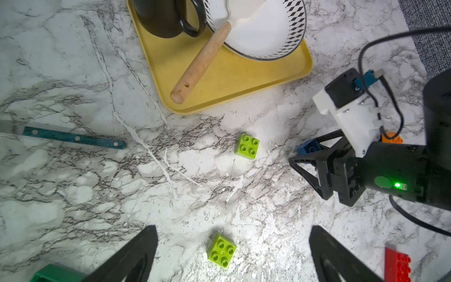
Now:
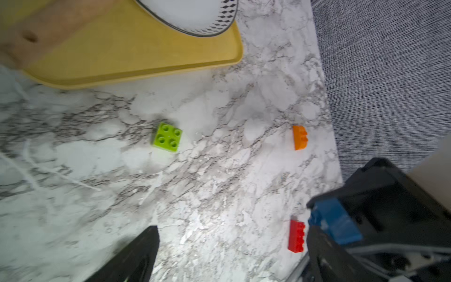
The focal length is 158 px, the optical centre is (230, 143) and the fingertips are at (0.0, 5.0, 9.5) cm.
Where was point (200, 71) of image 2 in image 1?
[271, 89]
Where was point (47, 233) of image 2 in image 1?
[173, 212]
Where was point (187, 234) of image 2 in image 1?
[264, 236]
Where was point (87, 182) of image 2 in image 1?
[194, 179]
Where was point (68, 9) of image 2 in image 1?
[199, 64]
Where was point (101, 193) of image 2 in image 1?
[202, 189]
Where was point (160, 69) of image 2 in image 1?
[241, 92]
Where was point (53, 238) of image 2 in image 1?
[176, 216]
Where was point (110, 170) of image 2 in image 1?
[208, 171]
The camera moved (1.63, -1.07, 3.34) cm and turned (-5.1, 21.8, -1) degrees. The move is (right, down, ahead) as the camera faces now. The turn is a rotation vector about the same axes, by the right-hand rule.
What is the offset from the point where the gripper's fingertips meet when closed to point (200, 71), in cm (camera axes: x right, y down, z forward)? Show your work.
In image 1: (271, 89)
Lens distortion: small, but non-square pixels can throw off triangulation
Depth by eye ≈ 26.4 cm
Right of the camera ≈ -5.1 cm
Down from the camera ≈ -11.4 cm
From the fingertips = (right, down, depth) - fingertips = (-5.1, -11.4, 26.4) - (0.0, 5.0, 9.5) = (-5.1, -16.4, 16.9) cm
Is that point where the fingertips would close? no
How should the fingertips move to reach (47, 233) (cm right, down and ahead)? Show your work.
In image 1: (173, 212)
Lens distortion: small
Without the rotation = (173, 212) rotated by (5.1, -21.8, 1) degrees = (92, 209)
Shift in x = 92 - 47 = 45 px
Pixels from centre = 92 - 230 = -138 px
Depth = (focal length × move right - pixels from centre × move ahead) / shift = (158 × 1.63 - (-138) × 3.34) / 45 = (257.54 - (-460.92)) / 45 = 718.46 / 45 = 16.0 cm
Right of the camera ≈ -18.6 cm
Down from the camera ≈ 8.5 cm
From the fingertips = (right, down, depth) - fingertips = (-18.6, 8.5, 16.0) - (0.0, 5.0, 9.5) = (-18.6, 3.5, 6.5) cm
Is that point where the fingertips would close? no
